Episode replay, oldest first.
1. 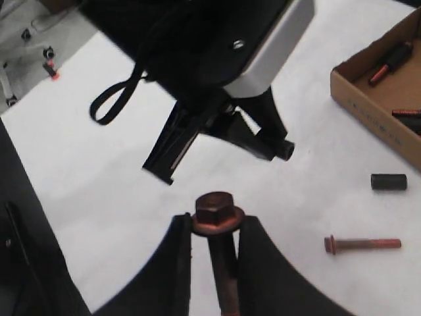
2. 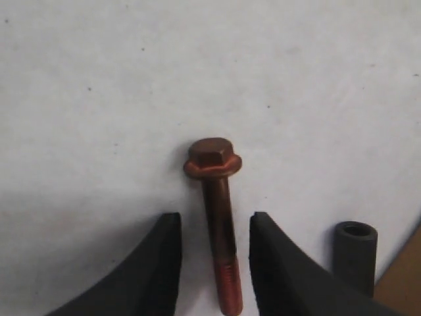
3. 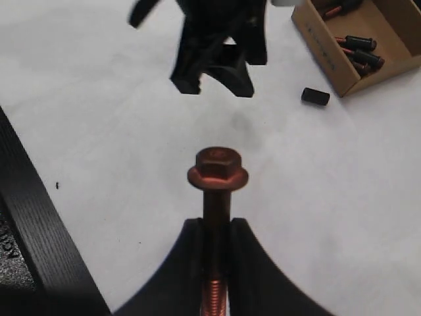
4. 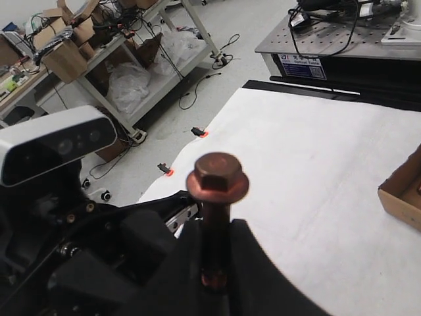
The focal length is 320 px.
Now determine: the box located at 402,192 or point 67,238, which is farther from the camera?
The box located at 402,192.
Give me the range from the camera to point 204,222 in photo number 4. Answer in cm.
10.3 centimetres.
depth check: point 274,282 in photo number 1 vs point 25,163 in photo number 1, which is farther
Point 25,163 in photo number 1.
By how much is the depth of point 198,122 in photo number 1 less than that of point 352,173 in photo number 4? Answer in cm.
31.4 centimetres.
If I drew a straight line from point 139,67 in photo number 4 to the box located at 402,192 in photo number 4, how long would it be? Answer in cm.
276.2 centimetres.
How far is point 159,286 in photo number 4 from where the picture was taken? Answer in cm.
7.7 centimetres.
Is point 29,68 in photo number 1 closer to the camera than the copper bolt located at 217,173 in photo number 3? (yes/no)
No.
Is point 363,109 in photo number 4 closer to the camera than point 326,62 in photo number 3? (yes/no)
No.
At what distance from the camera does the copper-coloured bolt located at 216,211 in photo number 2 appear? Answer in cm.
10.9 centimetres.
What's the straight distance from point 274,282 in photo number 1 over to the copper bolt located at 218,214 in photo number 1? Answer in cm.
3.5 centimetres.
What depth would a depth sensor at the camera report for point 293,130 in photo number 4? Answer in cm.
64.9 centimetres.
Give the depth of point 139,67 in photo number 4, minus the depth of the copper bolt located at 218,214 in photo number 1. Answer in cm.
283.0 centimetres.
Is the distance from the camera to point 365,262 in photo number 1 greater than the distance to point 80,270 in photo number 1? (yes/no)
No.
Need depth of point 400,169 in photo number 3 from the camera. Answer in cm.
43.7 centimetres.
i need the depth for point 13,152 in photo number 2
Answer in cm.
9.3 centimetres.
